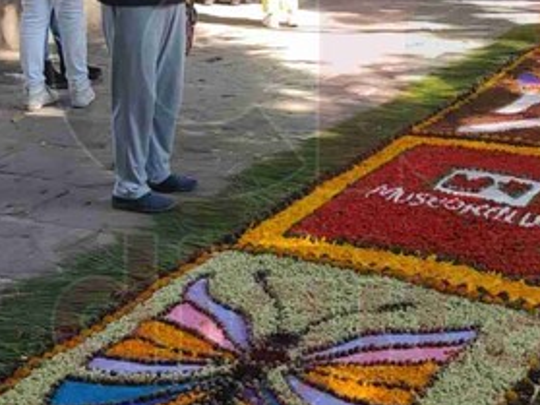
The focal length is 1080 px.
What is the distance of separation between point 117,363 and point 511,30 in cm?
569

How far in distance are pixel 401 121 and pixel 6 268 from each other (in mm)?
2524

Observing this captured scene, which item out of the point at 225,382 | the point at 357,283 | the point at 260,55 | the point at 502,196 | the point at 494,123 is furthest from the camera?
the point at 260,55

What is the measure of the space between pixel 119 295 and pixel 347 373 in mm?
968

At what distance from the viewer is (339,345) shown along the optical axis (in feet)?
11.2

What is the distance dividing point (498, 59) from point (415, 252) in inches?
140

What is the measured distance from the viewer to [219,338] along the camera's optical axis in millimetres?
3469

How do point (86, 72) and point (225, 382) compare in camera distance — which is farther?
point (86, 72)

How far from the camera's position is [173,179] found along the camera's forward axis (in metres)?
4.83

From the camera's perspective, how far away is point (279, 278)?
3878 mm

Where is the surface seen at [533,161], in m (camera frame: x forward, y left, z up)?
(5.01, -1.24, 0.19)

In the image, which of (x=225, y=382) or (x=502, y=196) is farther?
(x=502, y=196)

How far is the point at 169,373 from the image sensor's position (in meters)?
3.29

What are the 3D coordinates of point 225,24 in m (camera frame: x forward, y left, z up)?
(8.68, 0.36, 1.44)

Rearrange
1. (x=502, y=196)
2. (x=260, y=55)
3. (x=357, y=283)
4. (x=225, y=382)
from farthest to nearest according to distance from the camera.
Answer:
(x=260, y=55), (x=502, y=196), (x=357, y=283), (x=225, y=382)

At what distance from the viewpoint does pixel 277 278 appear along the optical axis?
388 cm

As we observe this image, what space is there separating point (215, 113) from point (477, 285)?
2.68m

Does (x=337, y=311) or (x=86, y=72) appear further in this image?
(x=86, y=72)

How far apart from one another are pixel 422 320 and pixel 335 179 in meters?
1.46

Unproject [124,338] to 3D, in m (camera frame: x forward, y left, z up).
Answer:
(3.50, 0.46, -0.43)

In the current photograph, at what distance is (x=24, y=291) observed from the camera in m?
3.88

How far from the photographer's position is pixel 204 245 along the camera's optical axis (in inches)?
166

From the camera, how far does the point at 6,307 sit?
377 cm
